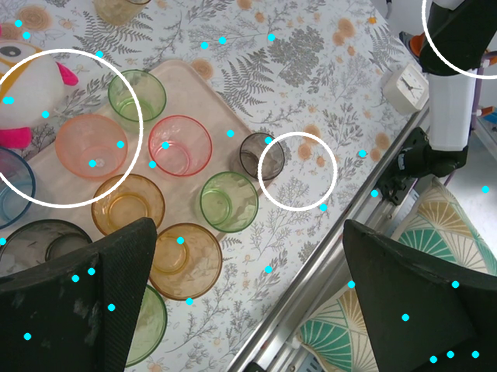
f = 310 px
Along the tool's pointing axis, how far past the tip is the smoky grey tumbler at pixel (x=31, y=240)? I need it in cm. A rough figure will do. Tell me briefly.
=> Roughly 8 centimetres.
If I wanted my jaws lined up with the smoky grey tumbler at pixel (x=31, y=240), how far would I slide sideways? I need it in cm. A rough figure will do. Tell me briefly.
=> Maybe 24 centimetres to the left.
